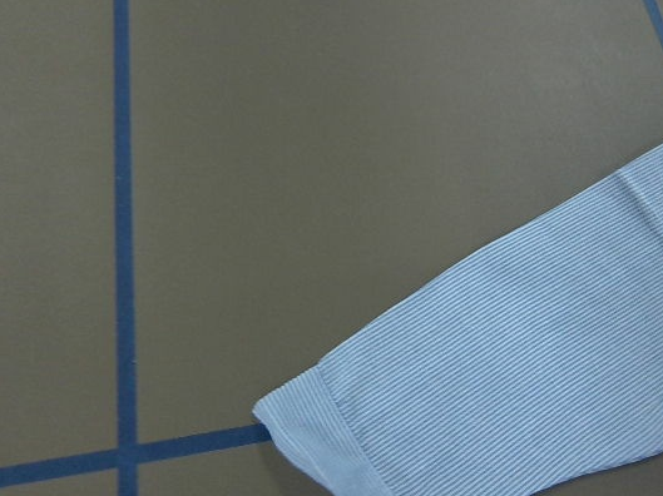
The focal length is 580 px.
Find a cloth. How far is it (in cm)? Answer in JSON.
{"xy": [623, 328], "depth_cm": 36.1}
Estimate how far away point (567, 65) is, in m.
0.422
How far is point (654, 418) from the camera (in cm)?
34.4
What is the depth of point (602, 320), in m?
0.361
